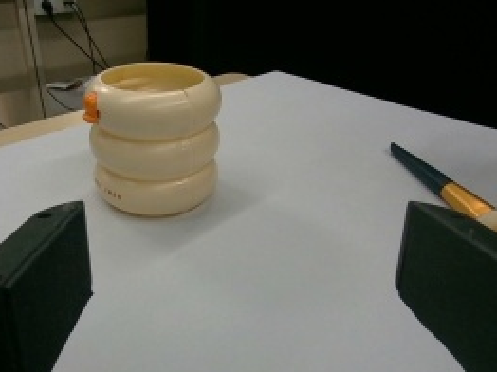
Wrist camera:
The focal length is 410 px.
> Could you tell me the width of the holder? [mm]
Roughly 96 millimetres
> Of the holder and the brush, which sits deeper in the scene?
The brush
